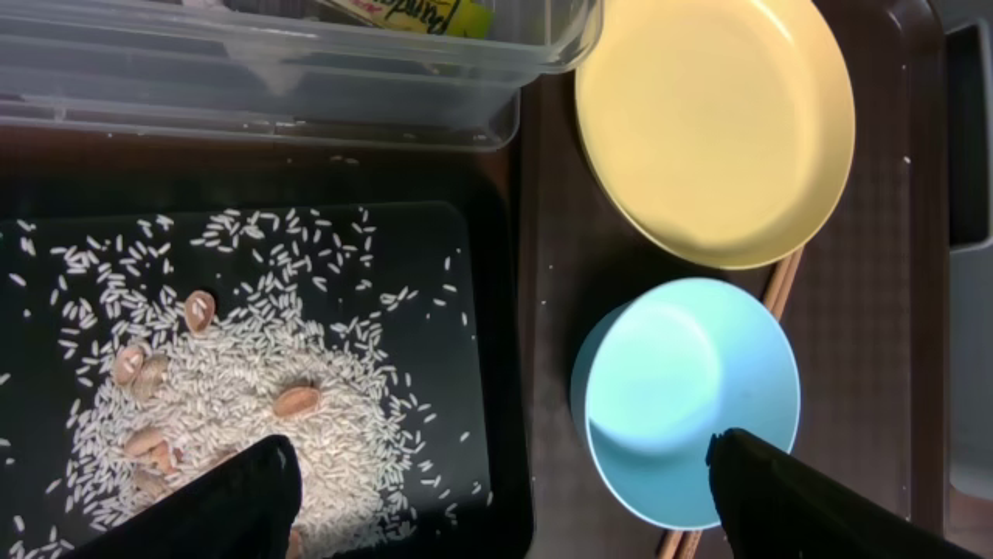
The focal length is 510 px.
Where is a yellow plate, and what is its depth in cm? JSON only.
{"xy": [716, 106], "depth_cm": 30.2}
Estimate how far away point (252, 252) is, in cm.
23.2
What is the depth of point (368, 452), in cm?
24.2
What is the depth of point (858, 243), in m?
0.330
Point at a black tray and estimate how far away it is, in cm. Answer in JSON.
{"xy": [95, 201], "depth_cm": 21.1}
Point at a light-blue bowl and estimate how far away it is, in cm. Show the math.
Location: (685, 371)
Endpoints: (604, 478), (767, 311)
Size in pixels = sqrt((767 - 604)**2 + (478 - 311)**2) = 233 px
Actual size ~ 11.9 cm
Distance from the camera = focal length * actual size / size in pixels = 510 * 11.9 / 233 = 26.0 cm
